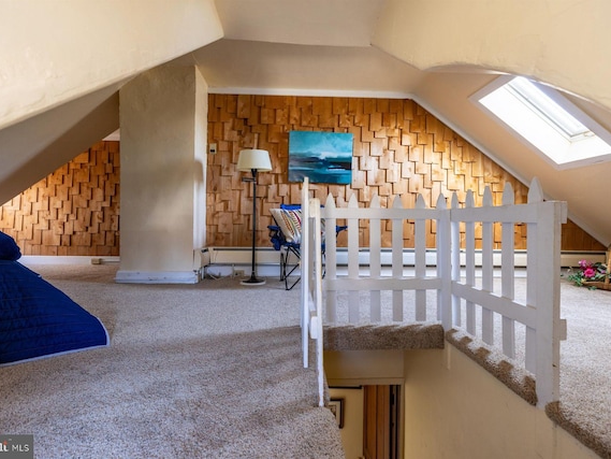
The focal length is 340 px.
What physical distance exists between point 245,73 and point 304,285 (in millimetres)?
3175

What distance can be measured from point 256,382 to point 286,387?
0.43ft

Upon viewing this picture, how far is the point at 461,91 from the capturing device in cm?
375

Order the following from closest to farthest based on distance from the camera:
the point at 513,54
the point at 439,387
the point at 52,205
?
1. the point at 513,54
2. the point at 439,387
3. the point at 52,205

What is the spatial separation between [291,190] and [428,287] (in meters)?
2.68

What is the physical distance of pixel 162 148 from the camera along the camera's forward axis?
3739 millimetres

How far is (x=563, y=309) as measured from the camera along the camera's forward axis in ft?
8.81

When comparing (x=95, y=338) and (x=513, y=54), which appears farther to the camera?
(x=95, y=338)

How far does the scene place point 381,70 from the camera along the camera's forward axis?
150 inches

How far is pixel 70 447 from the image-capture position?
3.17 ft

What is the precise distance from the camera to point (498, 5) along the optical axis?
45.5 inches

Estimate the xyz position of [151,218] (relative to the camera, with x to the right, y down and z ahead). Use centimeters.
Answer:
(-170, -12, 376)

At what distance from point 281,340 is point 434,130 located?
3701mm

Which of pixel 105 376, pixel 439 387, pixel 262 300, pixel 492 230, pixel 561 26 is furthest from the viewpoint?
pixel 262 300

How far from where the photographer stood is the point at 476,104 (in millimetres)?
3774

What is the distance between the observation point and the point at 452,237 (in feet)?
6.56

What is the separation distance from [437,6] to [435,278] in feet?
4.59

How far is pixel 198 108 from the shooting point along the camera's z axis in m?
3.86

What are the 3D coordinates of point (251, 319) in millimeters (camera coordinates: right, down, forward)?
(-357, 598, 2261)

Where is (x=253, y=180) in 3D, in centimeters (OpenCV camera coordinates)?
(-60, -57, 394)

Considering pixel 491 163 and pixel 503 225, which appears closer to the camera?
pixel 503 225

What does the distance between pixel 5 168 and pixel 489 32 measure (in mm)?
3973
